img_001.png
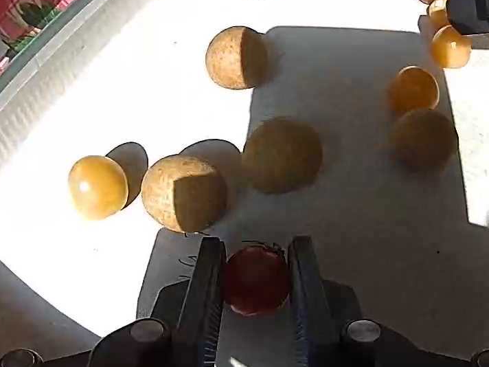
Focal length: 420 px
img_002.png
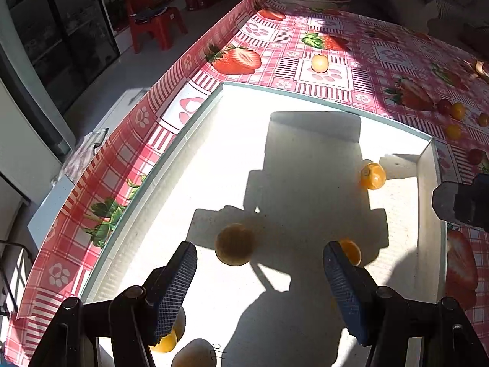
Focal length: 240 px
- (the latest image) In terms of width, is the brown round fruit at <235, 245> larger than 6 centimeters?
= No.
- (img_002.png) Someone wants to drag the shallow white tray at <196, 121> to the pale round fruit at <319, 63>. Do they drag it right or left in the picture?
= right
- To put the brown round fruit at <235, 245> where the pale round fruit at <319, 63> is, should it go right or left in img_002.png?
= right
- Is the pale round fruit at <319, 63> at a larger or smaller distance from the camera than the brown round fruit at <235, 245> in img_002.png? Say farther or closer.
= farther
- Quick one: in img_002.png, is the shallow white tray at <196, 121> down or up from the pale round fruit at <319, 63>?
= down
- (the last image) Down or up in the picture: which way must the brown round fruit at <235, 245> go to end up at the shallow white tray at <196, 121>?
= up
